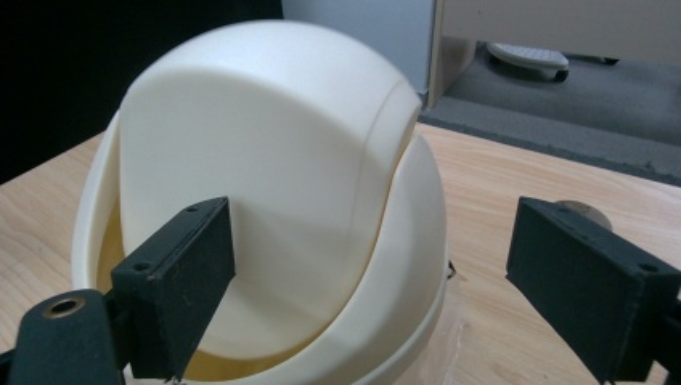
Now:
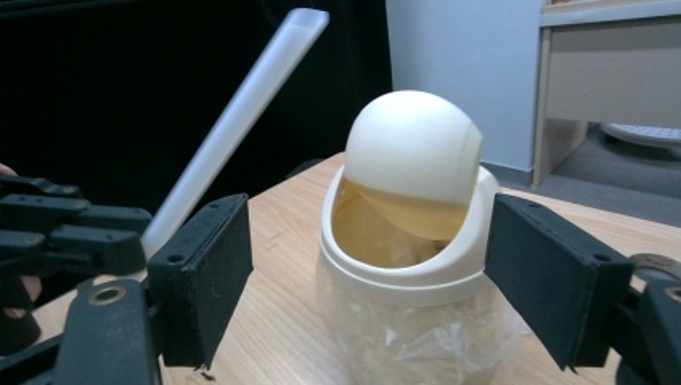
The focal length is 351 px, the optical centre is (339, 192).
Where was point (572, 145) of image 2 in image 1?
[462, 65]
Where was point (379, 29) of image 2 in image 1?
out of view
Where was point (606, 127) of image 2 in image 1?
[490, 47]
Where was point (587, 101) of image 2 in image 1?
[480, 19]
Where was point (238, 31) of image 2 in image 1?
out of view
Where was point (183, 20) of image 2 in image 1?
out of view
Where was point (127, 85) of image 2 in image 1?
out of view
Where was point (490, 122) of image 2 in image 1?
[387, 40]
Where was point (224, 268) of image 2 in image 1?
on the gripper
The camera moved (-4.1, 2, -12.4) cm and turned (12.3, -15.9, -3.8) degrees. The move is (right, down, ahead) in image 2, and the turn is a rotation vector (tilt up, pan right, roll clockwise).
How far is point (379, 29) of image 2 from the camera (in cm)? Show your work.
Match in image 1: out of view, so can't triangulate
Depth ≈ 157.3 cm
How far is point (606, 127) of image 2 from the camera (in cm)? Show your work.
Match in image 1: (490, 47)
Lens distortion: small
Corrected for the turn = (490, 47) rotated by (-12.3, 15.9, 3.8) degrees = (618, 127)
Shift in x = 618 - 606 = 12 px
Pixels from centre = 618 - 339 = 279 px
Depth = (focal length * move right - pixels from centre * move ahead) / shift = (351 * (-4.1) - 279 * (-12.4)) / 12 = (-1439.1 - (-3459.6)) / 12 = 2020.5 / 12 = 168.4 cm
